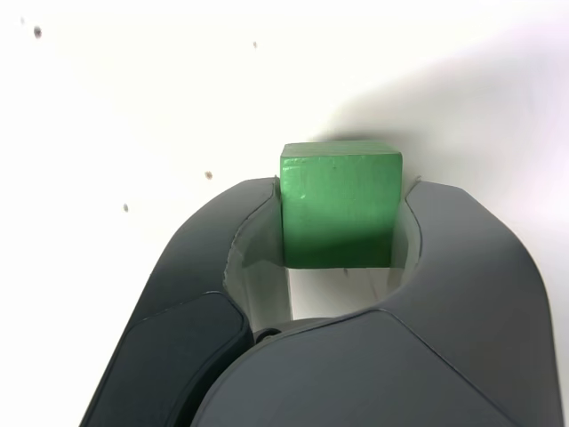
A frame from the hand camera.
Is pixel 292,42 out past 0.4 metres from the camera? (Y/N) N
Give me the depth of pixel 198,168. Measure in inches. 8.0 inches, roughly.
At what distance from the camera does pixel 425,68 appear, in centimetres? Approximately 18.2 centimetres.
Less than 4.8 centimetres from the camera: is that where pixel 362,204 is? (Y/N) N
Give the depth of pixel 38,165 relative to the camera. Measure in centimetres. It's about 21.1 centimetres away.
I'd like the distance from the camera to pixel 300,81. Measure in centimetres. 18.8 centimetres.
